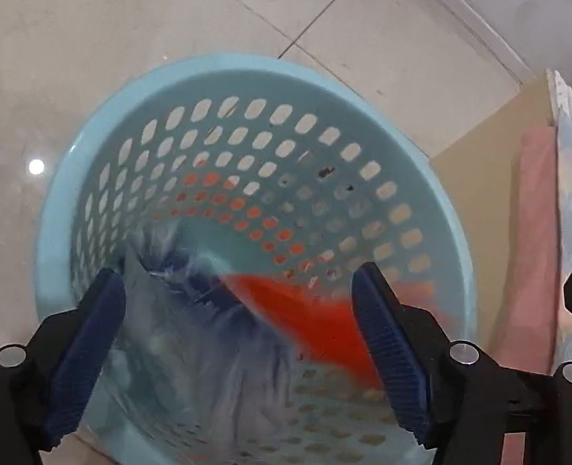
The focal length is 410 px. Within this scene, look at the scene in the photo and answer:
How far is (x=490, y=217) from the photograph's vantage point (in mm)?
350

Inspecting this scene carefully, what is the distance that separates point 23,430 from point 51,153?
0.519m

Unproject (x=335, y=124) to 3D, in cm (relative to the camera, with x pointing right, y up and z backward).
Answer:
(3.7, 7.8, -29.2)

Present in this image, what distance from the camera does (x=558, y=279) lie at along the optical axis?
220 millimetres

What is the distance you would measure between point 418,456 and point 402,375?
0.498 ft

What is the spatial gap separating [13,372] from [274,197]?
309 mm

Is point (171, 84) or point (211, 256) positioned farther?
point (211, 256)

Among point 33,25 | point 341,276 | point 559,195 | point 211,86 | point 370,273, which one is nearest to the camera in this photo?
point 370,273

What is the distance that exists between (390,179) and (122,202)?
199 millimetres

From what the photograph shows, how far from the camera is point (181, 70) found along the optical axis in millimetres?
218

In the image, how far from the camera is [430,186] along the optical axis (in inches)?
11.19

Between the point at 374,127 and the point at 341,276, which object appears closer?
the point at 374,127

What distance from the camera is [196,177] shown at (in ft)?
1.088

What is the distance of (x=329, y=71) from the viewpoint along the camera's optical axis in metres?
0.824

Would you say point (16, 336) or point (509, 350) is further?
point (16, 336)

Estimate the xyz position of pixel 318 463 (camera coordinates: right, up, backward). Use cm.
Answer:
(2.2, -13.5, -21.2)

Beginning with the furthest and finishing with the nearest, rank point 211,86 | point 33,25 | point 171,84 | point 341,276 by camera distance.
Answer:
point 33,25, point 341,276, point 211,86, point 171,84

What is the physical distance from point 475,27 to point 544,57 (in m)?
0.327

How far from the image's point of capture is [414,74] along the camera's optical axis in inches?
39.58

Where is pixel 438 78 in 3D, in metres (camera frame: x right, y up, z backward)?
(0.449, 0.425, -1.069)

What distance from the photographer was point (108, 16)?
1.966ft

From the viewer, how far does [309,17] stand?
875 millimetres

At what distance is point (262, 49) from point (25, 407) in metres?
0.795
